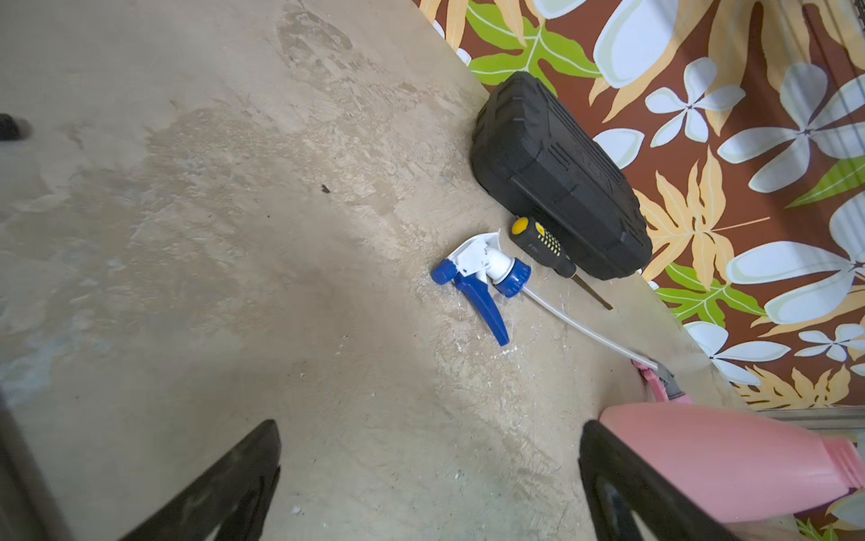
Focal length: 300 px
Query: Which way do you tap the thin tube at (563,316), right or left in this view, to open the gap between it and the bottle at (755,468)?
Result: left
Query: Which edge of the image, left or right, should be trimmed inward to remove the bottle at (755,468) while keeping the thin tube at (563,316)?
Result: right
